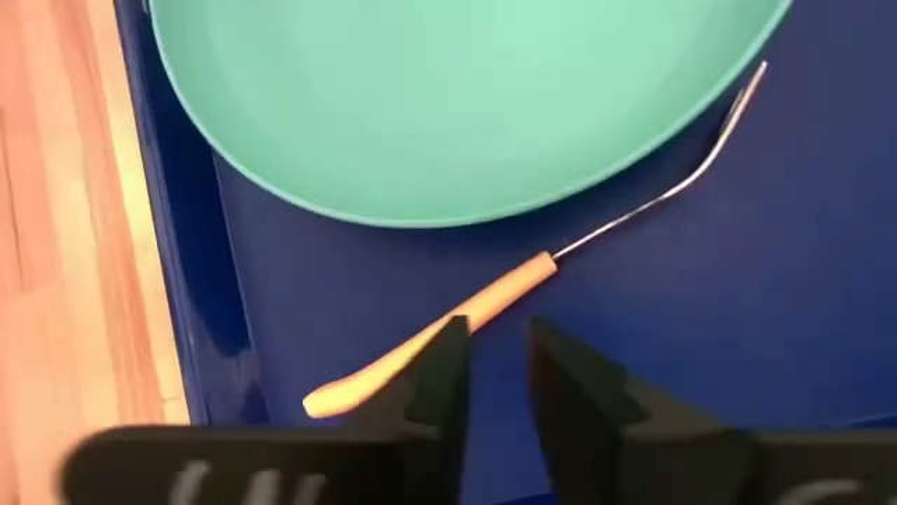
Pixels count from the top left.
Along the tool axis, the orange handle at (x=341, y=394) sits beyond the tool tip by 1.9 in.
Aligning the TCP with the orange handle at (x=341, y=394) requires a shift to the left.
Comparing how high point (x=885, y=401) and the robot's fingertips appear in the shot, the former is lower.
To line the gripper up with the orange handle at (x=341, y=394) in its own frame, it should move 2.1 in left and 2.2 in down.
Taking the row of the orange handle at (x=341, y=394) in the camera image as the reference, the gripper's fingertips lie above it.
